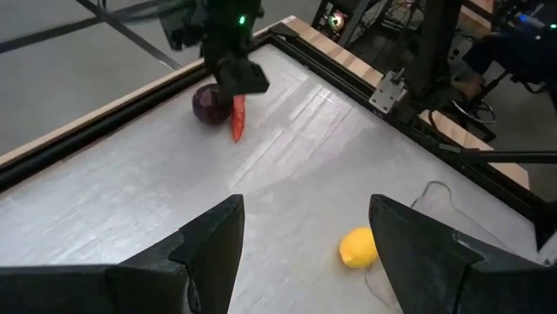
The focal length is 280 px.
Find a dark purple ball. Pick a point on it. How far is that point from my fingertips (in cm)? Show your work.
Where the fingertips would meet: pixel (307, 209), depth: about 11.0 cm
Dark purple ball: pixel (211, 110), depth: about 44.7 cm
Forward = object depth - fingertip depth = 44.7 - 11.0 = 33.7 cm
Right of the fingertips: about -12.0 cm
Down from the fingertips: about -9.8 cm
Total distance = sqrt(forward^2 + right^2 + down^2) = sqrt(33.7^2 + (-12.0)^2 + (-9.8)^2) = 37.1 cm
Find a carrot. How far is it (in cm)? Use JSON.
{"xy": [238, 109], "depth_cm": 48.8}
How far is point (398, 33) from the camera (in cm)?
264.5
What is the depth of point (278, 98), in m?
0.576
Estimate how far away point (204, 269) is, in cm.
6.8
